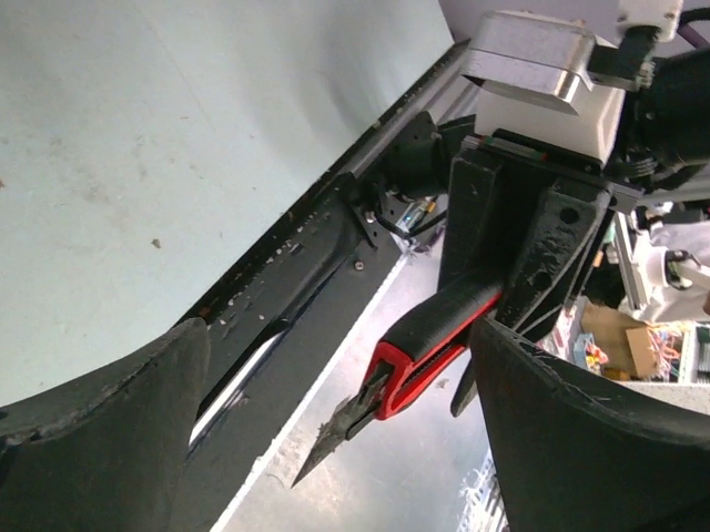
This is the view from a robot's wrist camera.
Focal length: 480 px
Of the two, pixel (146, 90) and pixel (599, 315), which one is farther back? Reply in plain English. -> Pixel (599, 315), I'd say.
Depth reading at pixel (138, 268)? Reply in plain English. -> It's roughly 336 millimetres from the lens.
Is pixel (365, 23) farther from the camera than pixel (41, 137)? True or false? -> true
What is the depth value of pixel (285, 334)? Reply in plain English. -> Approximately 430 millimetres.
What is the distance between the camera and pixel (38, 411)? Reply in plain English. -> Somewhere near 74 millimetres.
need distance pixel (41, 137) to pixel (146, 90)
Reply in plain English. -> It's about 84 millimetres.
